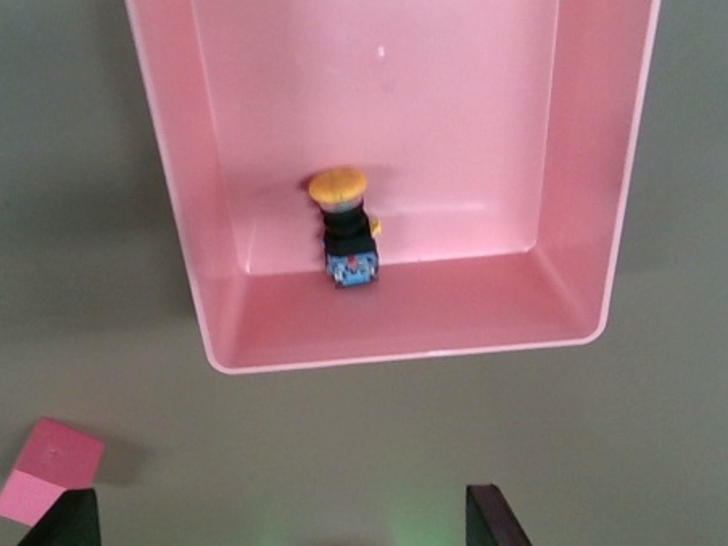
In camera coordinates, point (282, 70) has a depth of 384 millimetres.
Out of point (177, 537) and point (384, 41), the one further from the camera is point (177, 537).
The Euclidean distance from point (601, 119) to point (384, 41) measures 135 millimetres.
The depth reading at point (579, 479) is 603 millimetres.
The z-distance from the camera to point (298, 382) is 518 millimetres.
